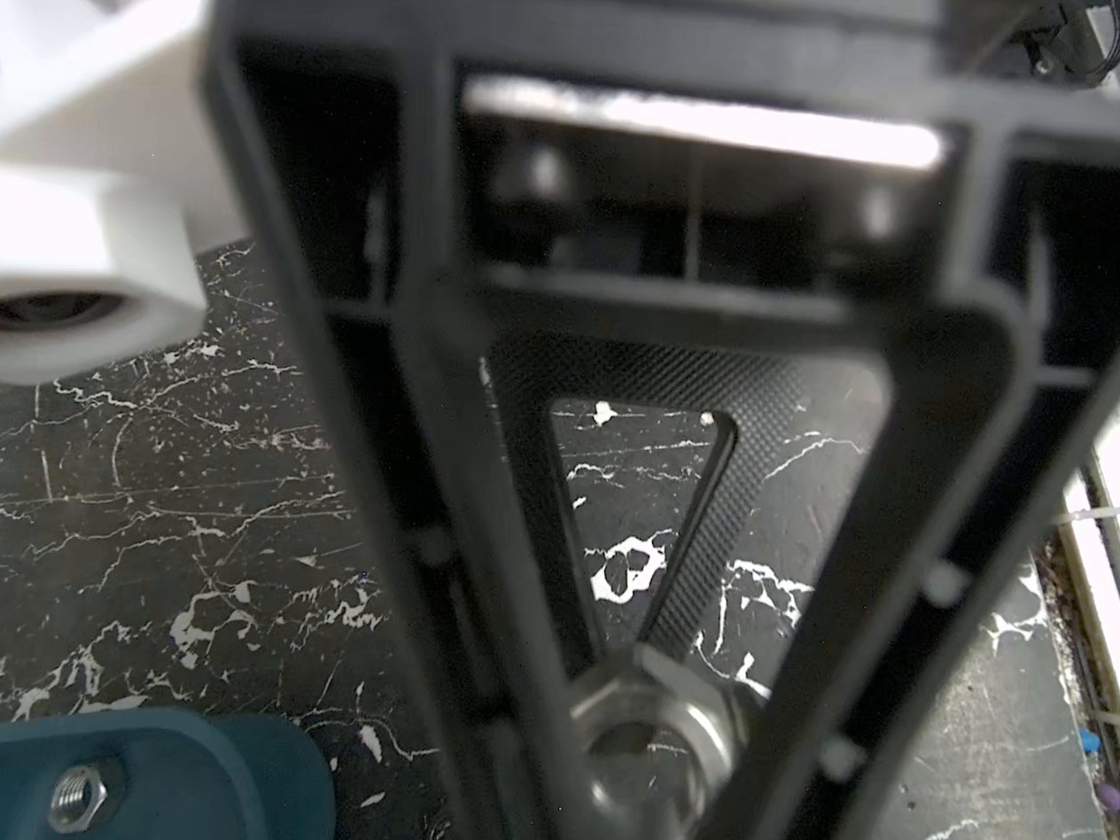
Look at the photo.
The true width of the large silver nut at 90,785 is 32 mm.
